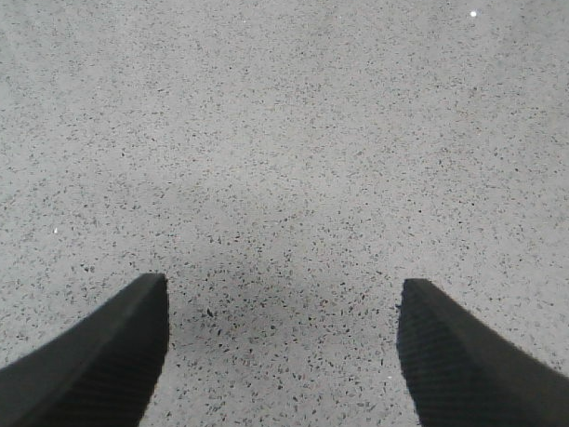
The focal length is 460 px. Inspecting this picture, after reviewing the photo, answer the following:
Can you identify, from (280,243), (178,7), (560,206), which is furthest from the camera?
(178,7)

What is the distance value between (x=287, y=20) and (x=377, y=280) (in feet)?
0.90

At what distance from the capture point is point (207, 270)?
0.30 m

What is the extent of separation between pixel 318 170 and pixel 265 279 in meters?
0.10

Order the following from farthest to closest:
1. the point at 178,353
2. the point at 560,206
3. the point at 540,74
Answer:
the point at 540,74 → the point at 560,206 → the point at 178,353

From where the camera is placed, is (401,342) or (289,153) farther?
(289,153)

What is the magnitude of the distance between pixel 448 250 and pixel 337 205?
0.271 feet

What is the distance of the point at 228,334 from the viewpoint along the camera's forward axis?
0.28m

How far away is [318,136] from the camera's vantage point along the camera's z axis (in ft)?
1.20

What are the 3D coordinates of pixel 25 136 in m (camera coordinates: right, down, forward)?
(-0.200, -0.060, 0.355)

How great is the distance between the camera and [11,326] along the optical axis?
0.28 m

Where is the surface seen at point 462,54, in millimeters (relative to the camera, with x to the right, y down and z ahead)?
(165, -148, 424)

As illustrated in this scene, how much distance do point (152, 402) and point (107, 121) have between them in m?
0.31

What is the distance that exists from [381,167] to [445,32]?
0.599 feet

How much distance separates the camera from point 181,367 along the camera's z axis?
27.3 centimetres

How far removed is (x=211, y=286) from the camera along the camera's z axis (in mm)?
299

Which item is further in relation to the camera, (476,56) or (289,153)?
(476,56)

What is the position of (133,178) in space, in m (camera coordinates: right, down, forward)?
(-0.112, -0.026, 0.339)

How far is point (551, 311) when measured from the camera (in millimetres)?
301

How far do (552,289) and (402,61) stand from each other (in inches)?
8.99

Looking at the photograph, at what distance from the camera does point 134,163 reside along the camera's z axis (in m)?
0.35

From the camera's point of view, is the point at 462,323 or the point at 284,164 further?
the point at 284,164

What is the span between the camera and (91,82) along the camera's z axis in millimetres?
386
